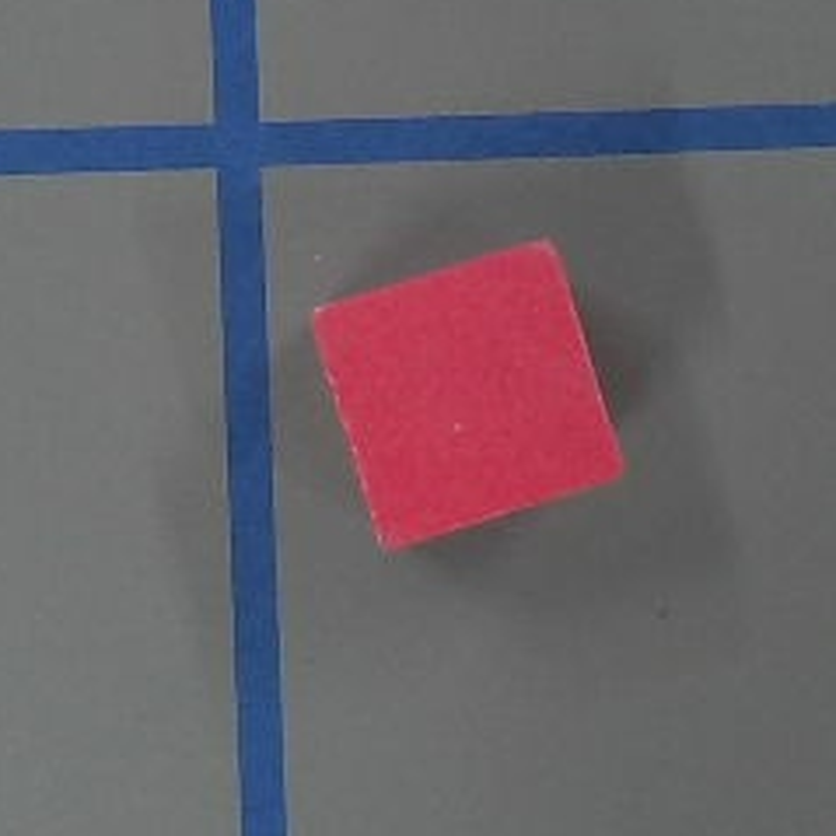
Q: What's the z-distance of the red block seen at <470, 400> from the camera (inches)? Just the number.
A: 12.2
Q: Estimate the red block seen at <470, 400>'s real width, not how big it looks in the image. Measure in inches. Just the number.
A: 1.9
